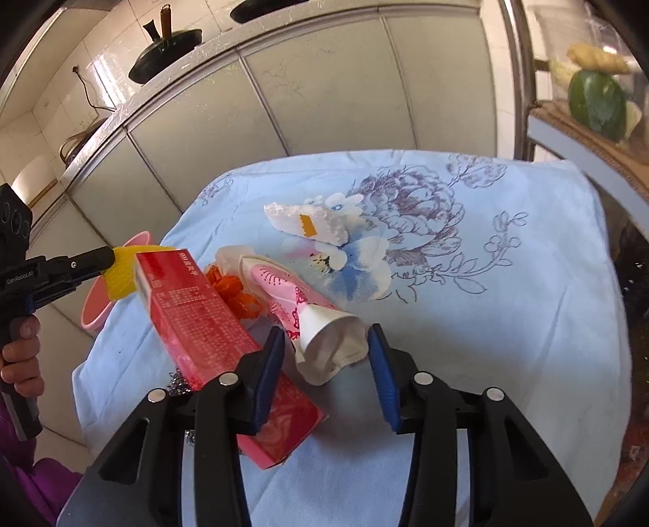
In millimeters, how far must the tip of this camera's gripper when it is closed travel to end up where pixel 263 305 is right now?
45

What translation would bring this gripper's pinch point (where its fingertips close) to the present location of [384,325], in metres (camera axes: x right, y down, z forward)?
(0.034, -0.002, 0.014)

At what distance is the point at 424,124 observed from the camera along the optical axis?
0.66m

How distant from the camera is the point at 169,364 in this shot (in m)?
0.18

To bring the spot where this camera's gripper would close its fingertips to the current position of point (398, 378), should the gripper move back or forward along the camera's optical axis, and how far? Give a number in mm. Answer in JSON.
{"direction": "back", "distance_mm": 53}

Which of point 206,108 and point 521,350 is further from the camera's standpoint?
point 206,108

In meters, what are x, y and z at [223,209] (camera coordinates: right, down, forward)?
(-0.139, -0.079, 0.315)

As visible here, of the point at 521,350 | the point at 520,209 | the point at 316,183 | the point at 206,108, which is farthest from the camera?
the point at 206,108

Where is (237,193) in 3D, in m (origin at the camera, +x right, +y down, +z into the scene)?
(-0.122, -0.104, 0.322)

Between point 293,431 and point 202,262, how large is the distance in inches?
8.70

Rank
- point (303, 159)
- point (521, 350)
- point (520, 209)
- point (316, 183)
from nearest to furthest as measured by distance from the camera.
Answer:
point (521, 350), point (520, 209), point (316, 183), point (303, 159)

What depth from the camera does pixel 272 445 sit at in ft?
0.25

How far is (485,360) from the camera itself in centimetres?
10.7

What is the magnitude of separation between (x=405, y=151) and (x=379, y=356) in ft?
0.72

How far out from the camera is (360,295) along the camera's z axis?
16.3 cm

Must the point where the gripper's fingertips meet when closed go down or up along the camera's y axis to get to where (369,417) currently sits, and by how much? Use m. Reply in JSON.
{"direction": "down", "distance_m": 0.041}

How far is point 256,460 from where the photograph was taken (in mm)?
76

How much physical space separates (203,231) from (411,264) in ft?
0.85

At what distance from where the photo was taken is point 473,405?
0.06 m

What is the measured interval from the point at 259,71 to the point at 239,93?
0.266 ft

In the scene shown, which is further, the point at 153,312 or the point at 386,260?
the point at 386,260

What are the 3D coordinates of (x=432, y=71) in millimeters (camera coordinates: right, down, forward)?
(324, -594, 527)

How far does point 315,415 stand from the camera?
0.312ft

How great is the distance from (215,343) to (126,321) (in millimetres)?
245

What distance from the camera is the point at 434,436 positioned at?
0.166 feet

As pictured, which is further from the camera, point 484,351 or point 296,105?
point 296,105

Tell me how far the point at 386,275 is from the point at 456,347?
0.07 m
